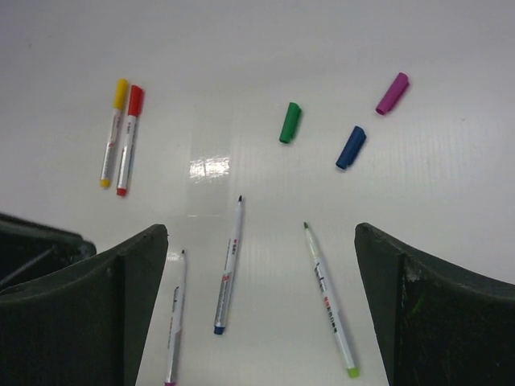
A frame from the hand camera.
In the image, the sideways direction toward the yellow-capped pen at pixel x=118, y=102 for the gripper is left.
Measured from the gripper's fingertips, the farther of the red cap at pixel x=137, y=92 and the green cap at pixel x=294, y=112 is the red cap.
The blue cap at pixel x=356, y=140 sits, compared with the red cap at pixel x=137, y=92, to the right in the photo.
